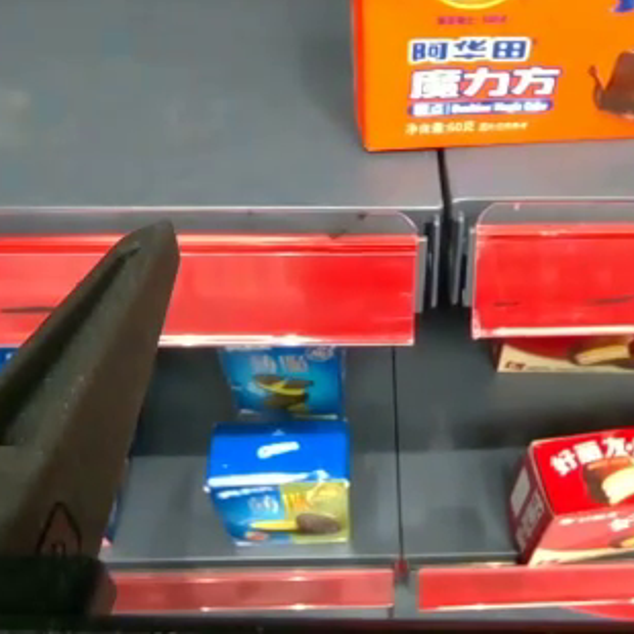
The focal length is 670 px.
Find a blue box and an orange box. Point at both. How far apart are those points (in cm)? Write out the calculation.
Blue box: at (279, 463), depth: about 45.1 cm
Orange box: at (569, 19), depth: about 20.5 cm
Gap across the image: about 24.6 cm
Depth gap = 45.1 - 20.5 = 24.6 cm
Distance = sqrt(gap across the image^2 + depth gap^2) = sqrt(24.6^2 + 24.6^2) = 34.8 cm
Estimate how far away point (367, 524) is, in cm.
54.9
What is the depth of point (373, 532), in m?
0.545
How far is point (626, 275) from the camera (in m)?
0.227
